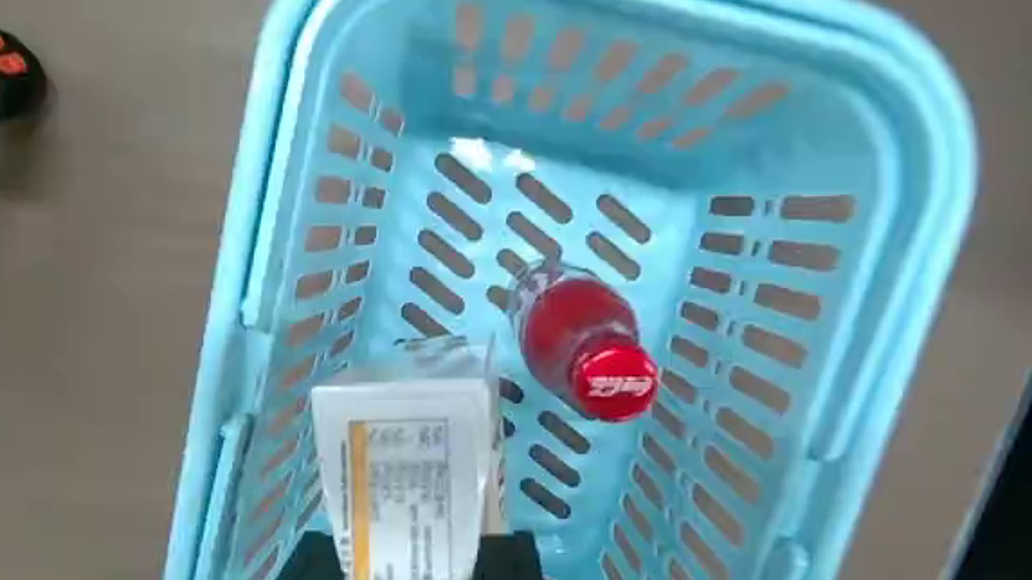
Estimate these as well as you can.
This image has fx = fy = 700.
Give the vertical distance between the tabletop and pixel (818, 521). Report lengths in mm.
Its height is 175 mm.
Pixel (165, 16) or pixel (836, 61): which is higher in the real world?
Pixel (836, 61) is higher.
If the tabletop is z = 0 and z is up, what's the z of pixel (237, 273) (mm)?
Its height is 180 mm.
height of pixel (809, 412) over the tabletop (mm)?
It's 160 mm up.
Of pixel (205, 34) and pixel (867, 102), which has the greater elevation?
It's pixel (867, 102).
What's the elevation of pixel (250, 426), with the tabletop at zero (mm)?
Its height is 170 mm.
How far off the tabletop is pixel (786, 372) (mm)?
Its height is 138 mm.
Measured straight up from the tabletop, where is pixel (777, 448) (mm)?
Its height is 148 mm.
